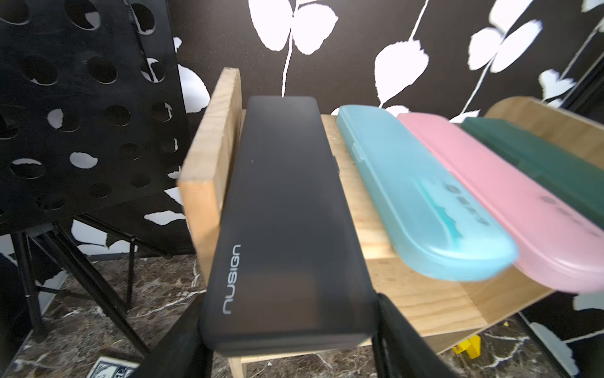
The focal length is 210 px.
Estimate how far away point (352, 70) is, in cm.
38.9
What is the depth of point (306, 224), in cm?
10.0
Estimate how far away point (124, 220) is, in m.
0.511
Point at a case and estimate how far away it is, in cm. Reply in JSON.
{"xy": [450, 240], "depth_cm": 12.4}
